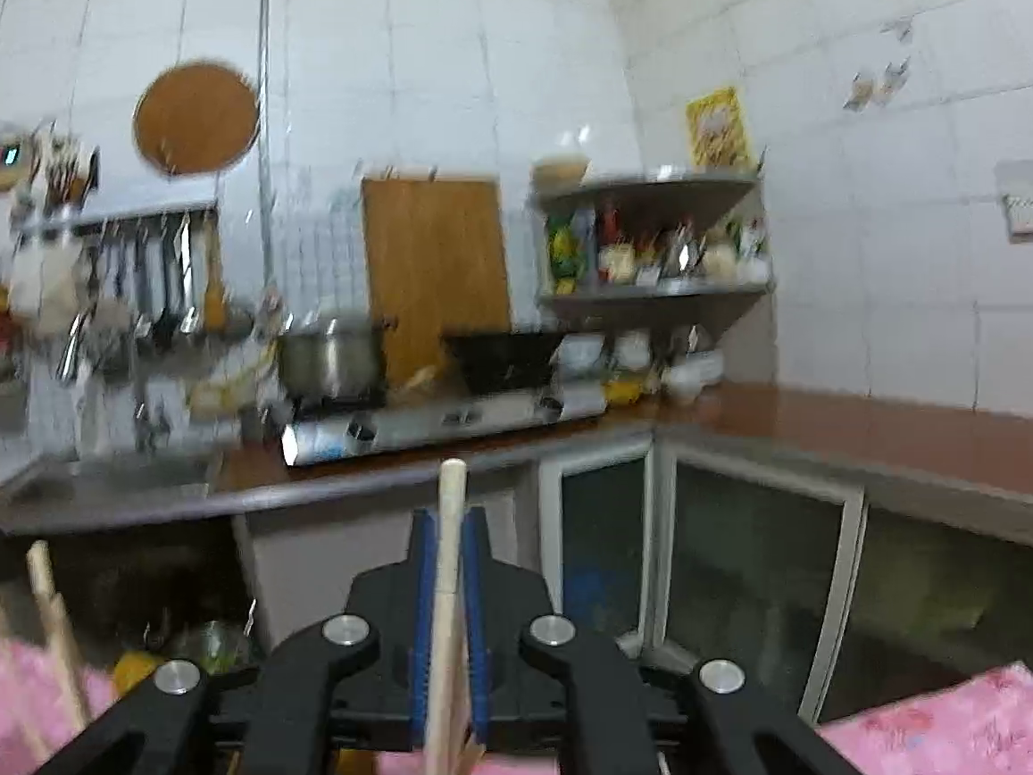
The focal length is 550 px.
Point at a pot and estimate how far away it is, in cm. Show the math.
Location: (331, 355)
Endpoints: (277, 358), (385, 358)
Apparent size = 385 - 277 = 108 px
Actual size ≈ 23.3 cm
Distance from the camera = focal length × actual size / apparent size = 550 × 23.3 / 108 = 118.7 cm
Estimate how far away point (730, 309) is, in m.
1.578
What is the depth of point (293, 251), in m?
1.447
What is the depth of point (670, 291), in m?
1.413
